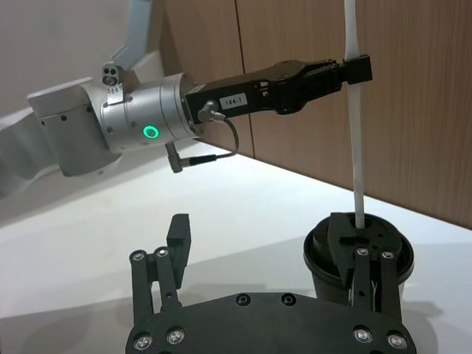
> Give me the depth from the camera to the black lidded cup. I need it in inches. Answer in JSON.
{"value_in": 10.6}
